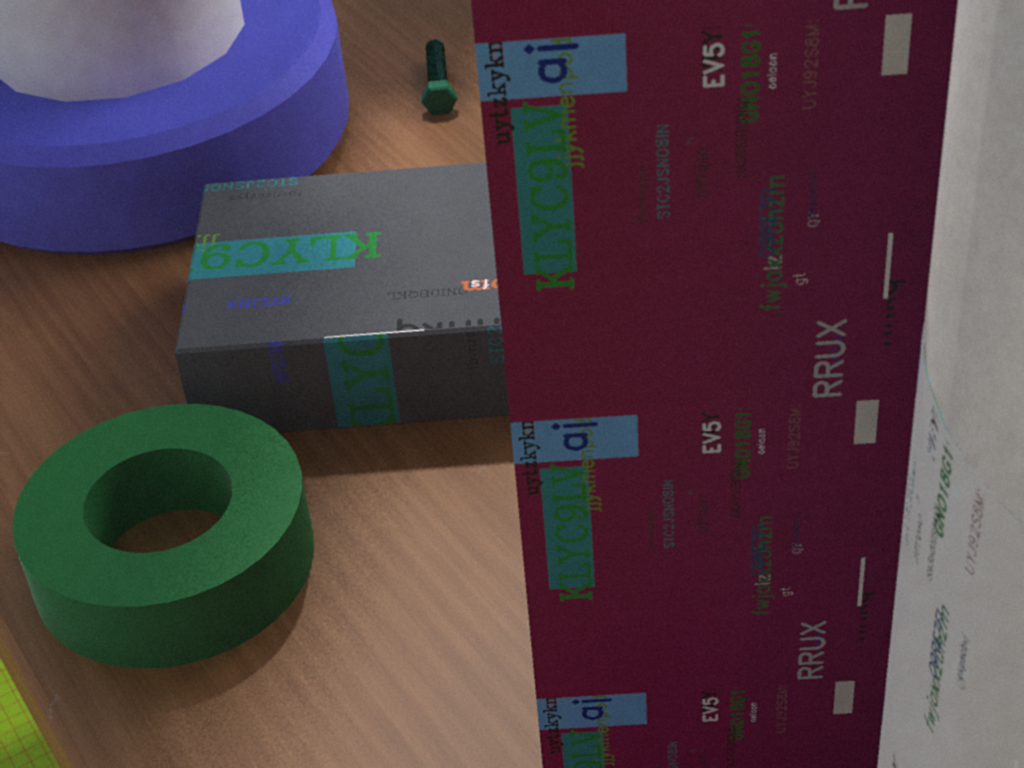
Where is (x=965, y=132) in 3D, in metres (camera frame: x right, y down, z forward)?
(0.041, -0.023, 0.161)

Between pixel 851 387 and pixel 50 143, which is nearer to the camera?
pixel 851 387

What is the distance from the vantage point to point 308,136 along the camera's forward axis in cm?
49.1

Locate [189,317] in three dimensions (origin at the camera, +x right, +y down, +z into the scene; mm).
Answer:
(-75, -15, 411)

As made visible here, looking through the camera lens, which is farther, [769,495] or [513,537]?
[513,537]

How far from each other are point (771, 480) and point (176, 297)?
0.244 m

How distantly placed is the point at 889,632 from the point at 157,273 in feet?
0.842

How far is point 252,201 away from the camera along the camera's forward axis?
446mm

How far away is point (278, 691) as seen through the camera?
1.178 feet

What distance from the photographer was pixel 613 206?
0.226 meters

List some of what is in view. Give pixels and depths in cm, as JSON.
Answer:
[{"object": "bolt", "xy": [437, 83], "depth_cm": 51.9}]

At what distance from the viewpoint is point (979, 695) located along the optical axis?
18.6cm

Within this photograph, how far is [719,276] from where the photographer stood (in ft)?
0.766

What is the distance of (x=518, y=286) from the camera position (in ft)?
0.768

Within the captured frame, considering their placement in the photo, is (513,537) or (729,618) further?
(513,537)

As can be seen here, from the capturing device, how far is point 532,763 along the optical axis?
341mm

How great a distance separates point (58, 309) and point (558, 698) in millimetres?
227

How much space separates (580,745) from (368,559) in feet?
0.333
